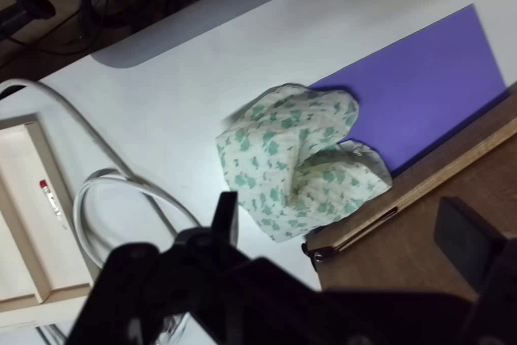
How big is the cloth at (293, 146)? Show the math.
Real span ≈ 16.4 cm
Opposite edges: (268, 90), (329, 223)
Apparent span = √((329 - 268)² + (223 - 90)²) = 146 px
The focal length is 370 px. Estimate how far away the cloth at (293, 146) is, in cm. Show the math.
Depth = focal length × real span / apparent span = 370 × 16.4 / 146 = 41.6 cm
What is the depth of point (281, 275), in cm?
9.2
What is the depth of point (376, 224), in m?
0.407
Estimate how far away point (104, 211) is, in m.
0.512
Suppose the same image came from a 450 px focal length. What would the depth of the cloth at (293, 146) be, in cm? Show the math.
Depth = focal length × real span / apparent span = 450 × 16.4 / 146 = 50.5 cm
